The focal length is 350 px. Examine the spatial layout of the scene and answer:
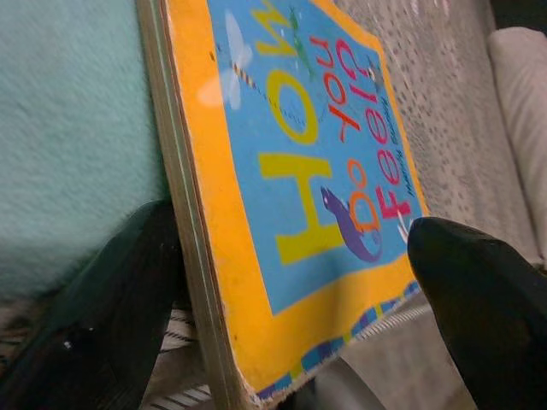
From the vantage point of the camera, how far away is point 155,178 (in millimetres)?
95

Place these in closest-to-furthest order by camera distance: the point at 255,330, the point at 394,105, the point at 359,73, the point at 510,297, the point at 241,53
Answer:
the point at 510,297 < the point at 255,330 < the point at 241,53 < the point at 359,73 < the point at 394,105

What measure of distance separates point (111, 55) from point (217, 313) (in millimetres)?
69

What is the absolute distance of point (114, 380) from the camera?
64 mm

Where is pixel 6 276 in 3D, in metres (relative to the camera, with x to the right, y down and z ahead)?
(-0.053, 0.014, 0.067)

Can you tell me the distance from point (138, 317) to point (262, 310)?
0.098 feet

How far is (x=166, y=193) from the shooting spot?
0.319 feet

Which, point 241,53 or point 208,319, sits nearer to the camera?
point 208,319

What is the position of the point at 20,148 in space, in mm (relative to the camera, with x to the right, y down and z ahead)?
(-52, -11, 69)

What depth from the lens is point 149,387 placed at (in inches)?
3.37

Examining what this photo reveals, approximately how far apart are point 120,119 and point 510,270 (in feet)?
0.309

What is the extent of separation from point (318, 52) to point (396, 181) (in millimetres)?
79

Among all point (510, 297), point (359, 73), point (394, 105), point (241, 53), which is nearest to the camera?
point (510, 297)

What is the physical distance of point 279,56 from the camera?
0.125 metres

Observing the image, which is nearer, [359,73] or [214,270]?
[214,270]

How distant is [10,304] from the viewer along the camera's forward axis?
0.068 metres

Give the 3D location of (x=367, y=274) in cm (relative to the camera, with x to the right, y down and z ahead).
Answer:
(3.4, 2.7, 13.5)

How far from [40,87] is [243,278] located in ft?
0.200

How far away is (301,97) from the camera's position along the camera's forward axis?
0.425 ft

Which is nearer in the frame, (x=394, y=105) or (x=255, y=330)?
(x=255, y=330)

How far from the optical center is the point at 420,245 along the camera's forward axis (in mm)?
97

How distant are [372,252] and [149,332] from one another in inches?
3.67

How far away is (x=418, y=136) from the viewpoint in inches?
11.15
